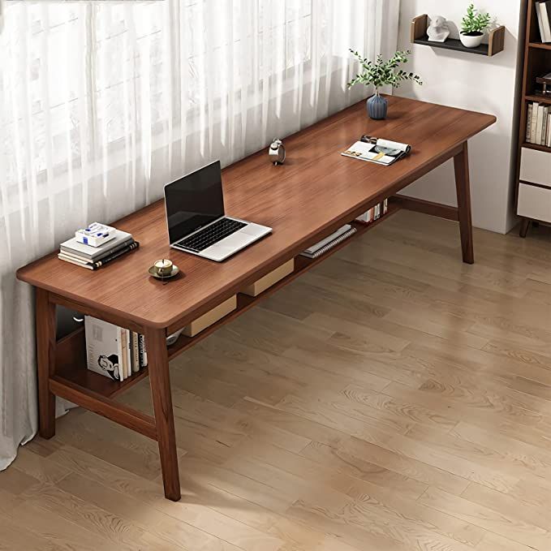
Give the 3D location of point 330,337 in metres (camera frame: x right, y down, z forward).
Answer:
(0.23, 0.26, 4.11)

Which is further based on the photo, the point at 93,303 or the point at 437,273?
the point at 437,273

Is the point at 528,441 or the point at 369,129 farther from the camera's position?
the point at 369,129

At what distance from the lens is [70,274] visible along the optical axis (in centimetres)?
320

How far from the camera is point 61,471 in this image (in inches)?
132

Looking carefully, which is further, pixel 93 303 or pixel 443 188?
pixel 443 188

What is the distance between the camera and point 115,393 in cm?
340

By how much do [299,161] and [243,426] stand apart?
3.80 ft

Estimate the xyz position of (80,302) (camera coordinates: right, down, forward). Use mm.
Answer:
(-613, 84, 3117)

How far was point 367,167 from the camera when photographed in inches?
157

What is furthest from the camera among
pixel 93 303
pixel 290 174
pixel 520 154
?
pixel 520 154

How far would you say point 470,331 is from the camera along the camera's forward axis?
4.15 metres

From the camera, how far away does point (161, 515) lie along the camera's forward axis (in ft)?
10.3

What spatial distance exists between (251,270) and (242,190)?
2.31 ft

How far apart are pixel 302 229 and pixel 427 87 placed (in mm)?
1849

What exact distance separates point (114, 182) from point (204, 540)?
1.31 meters

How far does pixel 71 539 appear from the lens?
3057 millimetres

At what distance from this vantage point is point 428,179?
518 cm

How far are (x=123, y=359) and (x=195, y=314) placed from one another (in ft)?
1.67

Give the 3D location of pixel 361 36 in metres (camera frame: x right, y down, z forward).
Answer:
(0.41, -1.14, 4.72)

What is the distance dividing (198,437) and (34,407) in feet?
1.92

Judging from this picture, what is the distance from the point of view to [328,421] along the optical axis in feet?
11.8

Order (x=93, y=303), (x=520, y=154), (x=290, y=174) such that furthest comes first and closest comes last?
1. (x=520, y=154)
2. (x=290, y=174)
3. (x=93, y=303)
